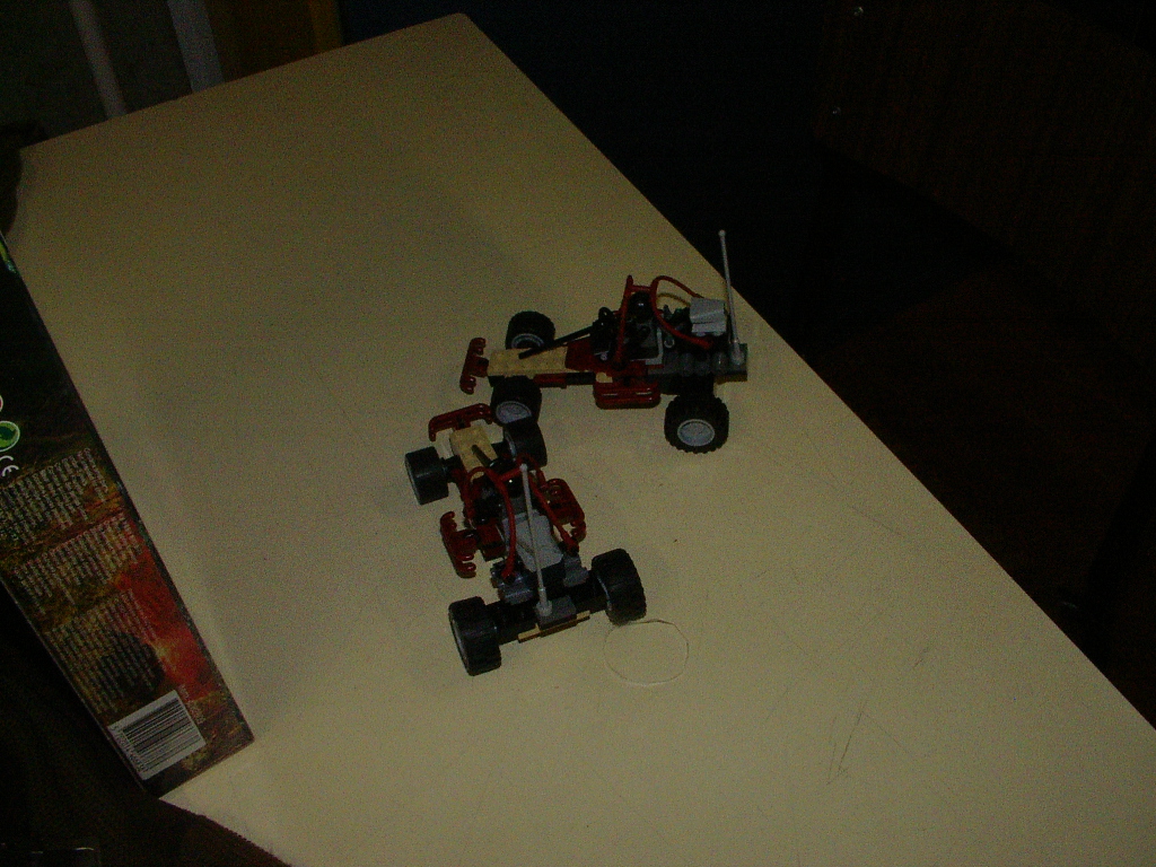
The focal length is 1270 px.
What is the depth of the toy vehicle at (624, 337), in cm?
59.4
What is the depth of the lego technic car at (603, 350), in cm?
59.4
